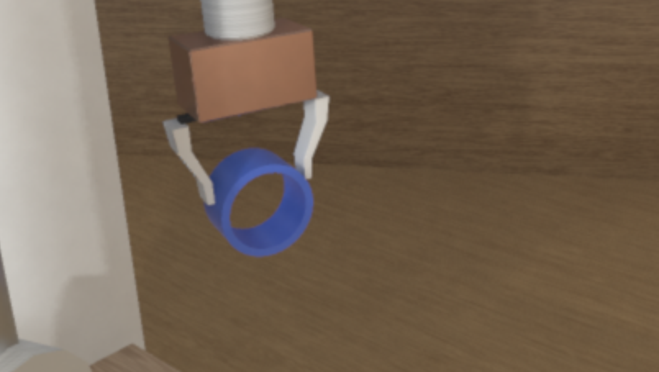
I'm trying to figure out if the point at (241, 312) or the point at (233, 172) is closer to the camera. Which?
the point at (233, 172)
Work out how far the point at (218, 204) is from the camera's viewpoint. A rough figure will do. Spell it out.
seventy-one centimetres
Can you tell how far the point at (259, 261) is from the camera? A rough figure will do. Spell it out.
two hundred sixty-seven centimetres
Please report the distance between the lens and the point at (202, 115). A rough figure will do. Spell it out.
sixty-six centimetres
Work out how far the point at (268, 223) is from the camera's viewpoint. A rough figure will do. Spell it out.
seventy-eight centimetres
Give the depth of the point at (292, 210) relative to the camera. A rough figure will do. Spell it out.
seventy-seven centimetres
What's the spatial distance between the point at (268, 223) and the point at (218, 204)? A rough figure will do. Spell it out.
eight centimetres
